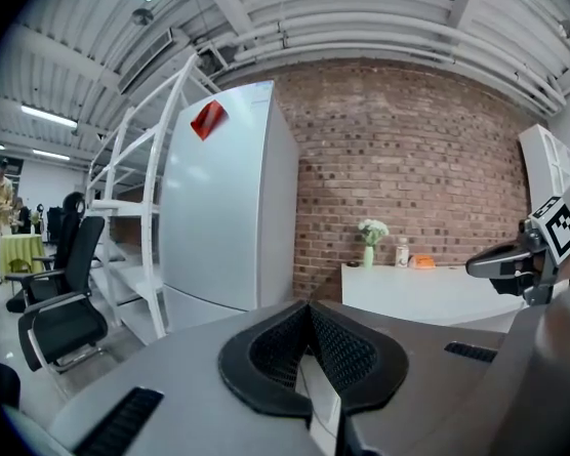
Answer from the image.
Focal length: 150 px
3D dist the surface at column 274, row 251 to the surface at column 263, row 193:
24.3 centimeters
the surface at column 332, row 233 / the surface at column 276, row 139 distance:
65.7 centimeters
estimated depth of the surface at column 407, row 177:
79.6 centimeters
measured depth of the surface at column 388, row 93:
79.4 centimeters
greater camera distance (the surface at column 274, row 251, the surface at column 263, row 193):
The surface at column 274, row 251
further back: the surface at column 276, row 139 or the surface at column 293, row 141:
The surface at column 293, row 141
Euclidean the surface at column 388, row 93–the surface at column 407, row 177:
70.7 centimeters
